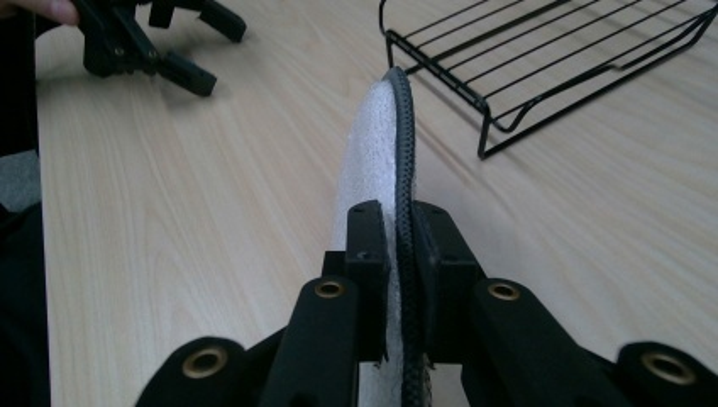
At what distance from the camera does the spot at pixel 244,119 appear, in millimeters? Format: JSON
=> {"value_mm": 294}
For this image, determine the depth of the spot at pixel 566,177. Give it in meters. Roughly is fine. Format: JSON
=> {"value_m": 0.22}
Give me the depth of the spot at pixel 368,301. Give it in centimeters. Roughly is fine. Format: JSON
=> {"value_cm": 8}
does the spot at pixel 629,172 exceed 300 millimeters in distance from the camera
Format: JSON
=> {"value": false}
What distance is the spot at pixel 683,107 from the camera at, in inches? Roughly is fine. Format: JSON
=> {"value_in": 9}
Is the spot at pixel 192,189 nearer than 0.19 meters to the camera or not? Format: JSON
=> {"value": false}
